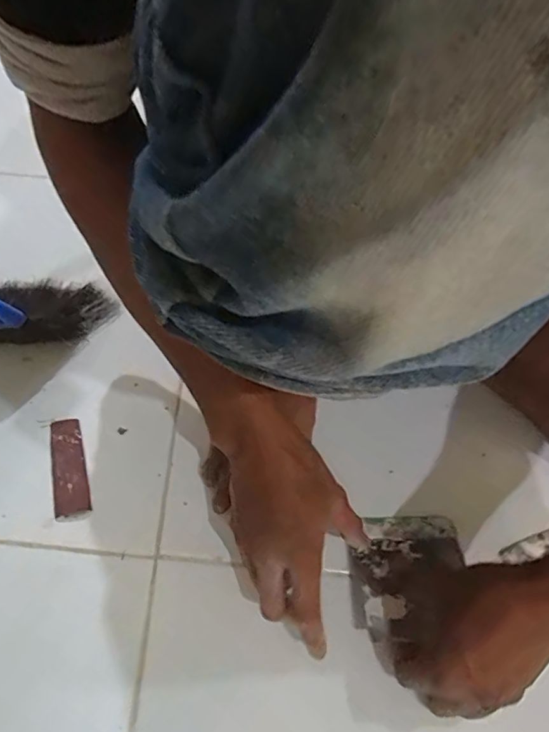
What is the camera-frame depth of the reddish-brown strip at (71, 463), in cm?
47.4
